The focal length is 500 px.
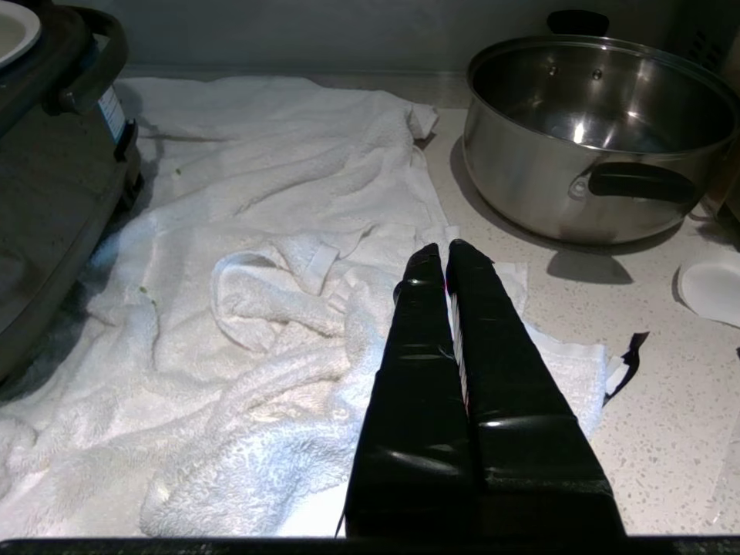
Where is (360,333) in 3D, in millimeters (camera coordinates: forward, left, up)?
(349, 5, -39)

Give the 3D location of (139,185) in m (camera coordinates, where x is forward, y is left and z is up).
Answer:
(0.521, 0.227, 0.091)

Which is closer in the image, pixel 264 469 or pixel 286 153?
pixel 264 469

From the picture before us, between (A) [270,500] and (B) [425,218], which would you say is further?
(B) [425,218]

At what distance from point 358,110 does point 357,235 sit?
21.3 cm

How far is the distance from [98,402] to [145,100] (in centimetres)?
43.3

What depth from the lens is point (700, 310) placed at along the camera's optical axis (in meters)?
0.405

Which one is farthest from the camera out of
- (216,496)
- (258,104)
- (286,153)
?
(258,104)

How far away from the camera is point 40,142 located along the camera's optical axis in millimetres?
357

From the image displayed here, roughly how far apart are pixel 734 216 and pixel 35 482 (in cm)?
63.9

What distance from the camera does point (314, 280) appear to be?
0.409 m

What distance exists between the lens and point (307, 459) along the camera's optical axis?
0.846 feet

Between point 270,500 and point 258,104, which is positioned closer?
point 270,500

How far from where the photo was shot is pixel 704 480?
0.309 m

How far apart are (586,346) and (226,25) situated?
22.75 inches

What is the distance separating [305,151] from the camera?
553mm

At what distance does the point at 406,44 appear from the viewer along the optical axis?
2.114ft

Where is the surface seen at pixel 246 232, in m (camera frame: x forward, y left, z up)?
(0.470, 0.111, 0.041)

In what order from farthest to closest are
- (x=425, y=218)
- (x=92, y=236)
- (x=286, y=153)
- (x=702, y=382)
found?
(x=286, y=153), (x=425, y=218), (x=92, y=236), (x=702, y=382)

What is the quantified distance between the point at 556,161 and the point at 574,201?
4.0 cm

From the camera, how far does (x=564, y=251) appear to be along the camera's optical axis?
1.515 ft

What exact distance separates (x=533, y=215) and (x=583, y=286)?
0.079 metres

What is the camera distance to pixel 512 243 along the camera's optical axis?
1.546ft
